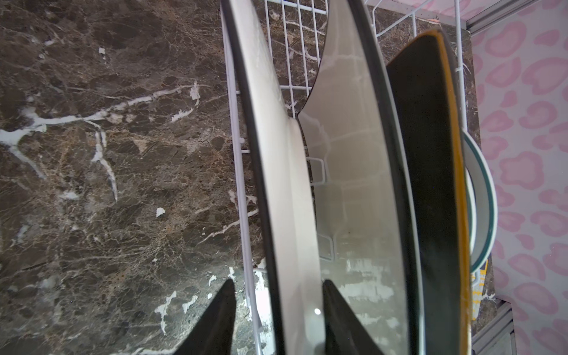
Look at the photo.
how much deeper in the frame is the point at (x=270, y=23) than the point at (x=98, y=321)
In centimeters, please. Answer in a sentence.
The point at (x=270, y=23) is more remote from the camera than the point at (x=98, y=321) by 8.6 centimetres.
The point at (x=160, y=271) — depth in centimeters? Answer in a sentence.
From the viewpoint of this photo, the point at (x=160, y=271) is 23.0 centimetres away.
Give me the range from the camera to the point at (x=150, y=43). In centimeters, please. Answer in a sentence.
The depth of the point at (x=150, y=43) is 23.3 centimetres.
